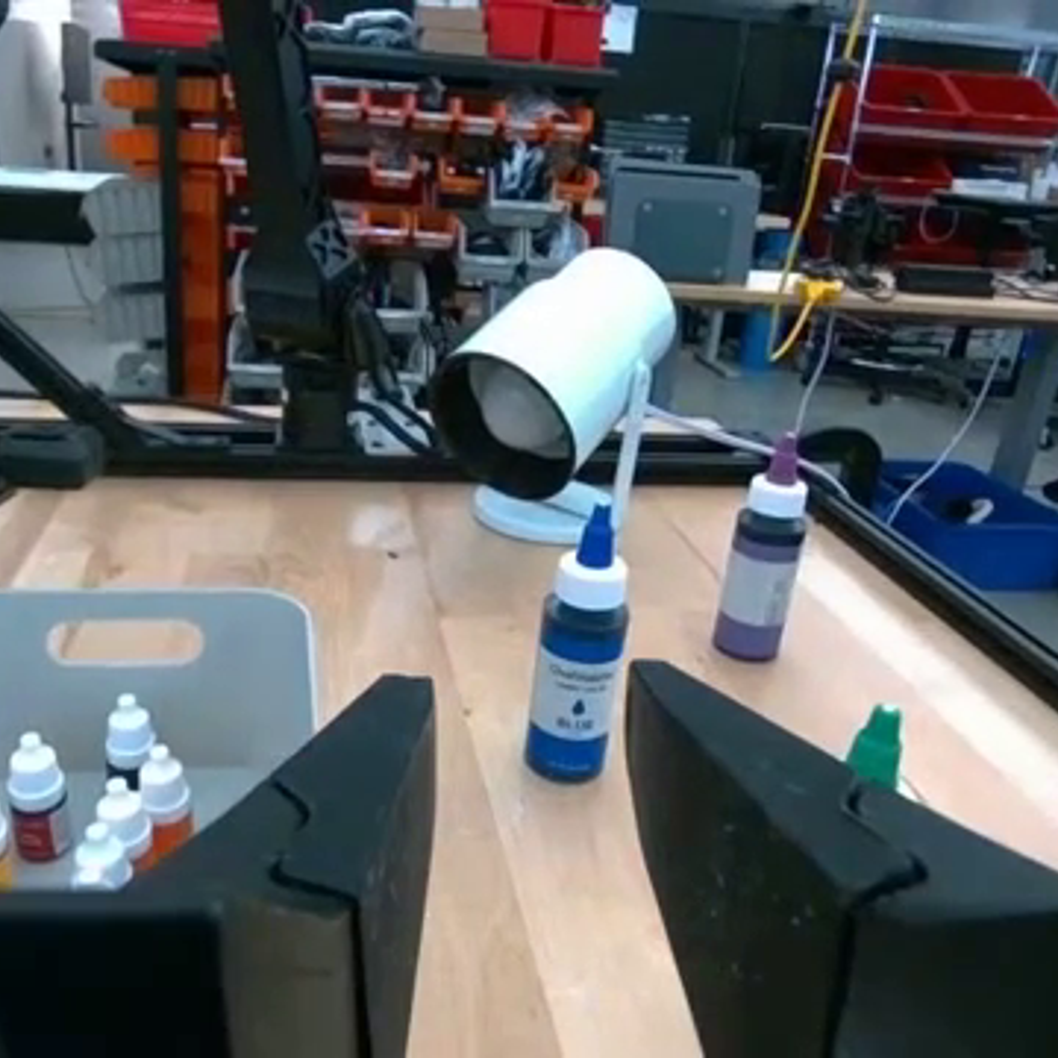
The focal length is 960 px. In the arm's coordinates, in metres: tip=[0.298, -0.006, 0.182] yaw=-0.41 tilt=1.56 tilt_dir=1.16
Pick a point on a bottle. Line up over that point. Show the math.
Bottle: pixel (589, 615)
Where the gripper would land: below the picture
Offset right in the picture ≈ 0.049 m
Offset up in the picture ≈ 0.224 m
Picture right, in the arm's axes = (cos(yaw), sin(yaw)) = (cos(-0.41), sin(-0.41)) = (0.917, -0.399)
Picture up, in the arm's axes = (-sin(yaw), cos(yaw)) = (0.399, 0.917)
Move = offset right × picture right + offset up × picture up = 0.049 × (0.917, -0.399) + 0.224 × (0.399, 0.917) = (0.134, 0.186) m
Target = tip + move = (0.298, -0.006) + (0.134, 0.186) = (0.432, 0.180) m
Distance to move = √(0.134² + 0.186²) = 0.229 m
Already lined up (within 0.02 m)? 0.229 ≥ 0.02, so no
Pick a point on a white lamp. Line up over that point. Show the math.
White lamp: pixel (536, 386)
Where the gripper would land: below the picture
Offset right in the picture ≈ 0.043 m
Offset up in the picture ≈ 0.416 m
Picture right, in the arm's axes = (cos(yaw), sin(yaw)) = (cos(-0.41), sin(-0.41)) = (0.917, -0.399)
Picture up, in the arm's axes = (-sin(yaw), cos(yaw)) = (0.399, 0.917)
Move = offset right × picture right + offset up × picture up = 0.043 × (0.917, -0.399) + 0.416 × (0.399, 0.917) = (0.205, 0.364) m
Target = tip + move = (0.298, -0.006) + (0.205, 0.364) = (0.503, 0.358) m
Distance to move = √(0.205² + 0.364²) = 0.418 m
Already lined up (within 0.02 m)? 0.418 ≥ 0.02, so no
